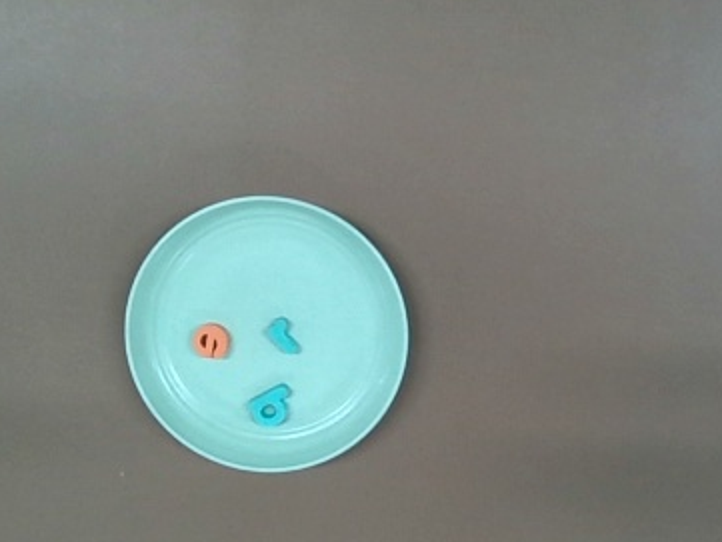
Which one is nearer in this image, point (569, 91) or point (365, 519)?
point (569, 91)

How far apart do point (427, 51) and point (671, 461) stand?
34.8 cm

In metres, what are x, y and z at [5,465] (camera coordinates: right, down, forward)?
(-0.272, 0.148, 0.594)

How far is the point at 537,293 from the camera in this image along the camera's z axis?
55.4 cm

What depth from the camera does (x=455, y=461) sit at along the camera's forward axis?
1.882 ft

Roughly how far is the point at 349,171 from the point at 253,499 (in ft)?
0.845

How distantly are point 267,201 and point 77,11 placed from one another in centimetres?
18.7

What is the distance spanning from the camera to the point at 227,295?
0.562 meters

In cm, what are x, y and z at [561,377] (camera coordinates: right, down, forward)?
(14.7, 7.8, 56.1)

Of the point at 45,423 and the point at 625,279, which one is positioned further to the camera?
the point at 45,423

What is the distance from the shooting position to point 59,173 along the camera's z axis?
560 mm

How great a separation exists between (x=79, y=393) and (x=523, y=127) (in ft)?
1.243

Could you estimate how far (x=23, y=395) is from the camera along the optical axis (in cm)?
58.5

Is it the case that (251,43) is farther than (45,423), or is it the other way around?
(45,423)

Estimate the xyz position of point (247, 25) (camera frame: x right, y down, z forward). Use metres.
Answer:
(-0.078, -0.169, 0.538)

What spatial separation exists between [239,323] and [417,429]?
15.3 centimetres

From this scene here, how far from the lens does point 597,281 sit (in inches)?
21.66

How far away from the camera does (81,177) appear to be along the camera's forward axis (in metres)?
0.559

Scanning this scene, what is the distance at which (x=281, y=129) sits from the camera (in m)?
0.547

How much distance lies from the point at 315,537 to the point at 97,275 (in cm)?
25.5

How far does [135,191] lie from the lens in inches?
22.00
